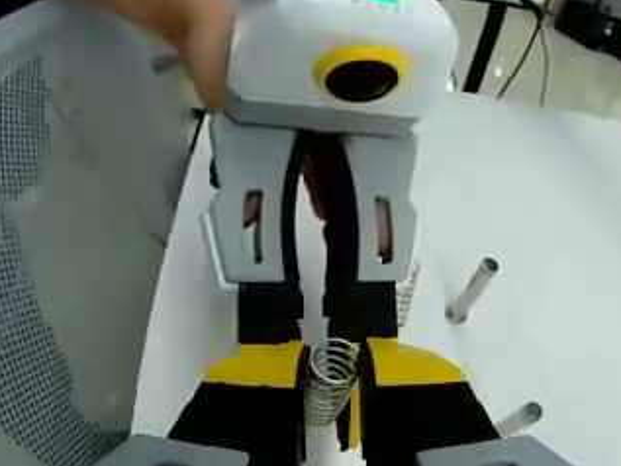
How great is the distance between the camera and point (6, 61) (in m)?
0.182

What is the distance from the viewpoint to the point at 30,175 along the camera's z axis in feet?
0.684

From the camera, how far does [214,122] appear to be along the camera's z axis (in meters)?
0.147

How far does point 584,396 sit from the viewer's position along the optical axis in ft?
0.765

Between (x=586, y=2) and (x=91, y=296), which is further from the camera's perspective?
(x=586, y=2)

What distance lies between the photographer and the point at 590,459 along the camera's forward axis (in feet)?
0.654

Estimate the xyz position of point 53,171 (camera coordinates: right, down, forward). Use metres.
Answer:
(-0.164, -0.033, 0.227)

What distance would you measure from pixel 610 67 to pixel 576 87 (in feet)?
4.535

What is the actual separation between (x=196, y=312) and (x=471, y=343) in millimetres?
182

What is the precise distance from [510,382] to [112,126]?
1.100ft

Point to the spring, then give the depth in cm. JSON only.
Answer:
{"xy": [334, 367], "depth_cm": 12.5}

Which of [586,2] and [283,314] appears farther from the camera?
[586,2]

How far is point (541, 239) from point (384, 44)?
313 millimetres

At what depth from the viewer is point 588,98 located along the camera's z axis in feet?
8.224

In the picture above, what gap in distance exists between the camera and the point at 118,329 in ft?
0.847

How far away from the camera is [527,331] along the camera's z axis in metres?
0.272

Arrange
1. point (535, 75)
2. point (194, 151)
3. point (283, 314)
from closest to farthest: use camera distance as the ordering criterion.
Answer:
point (283, 314) → point (194, 151) → point (535, 75)

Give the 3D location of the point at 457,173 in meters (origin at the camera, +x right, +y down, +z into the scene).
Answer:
(0.147, -0.057, 0.396)
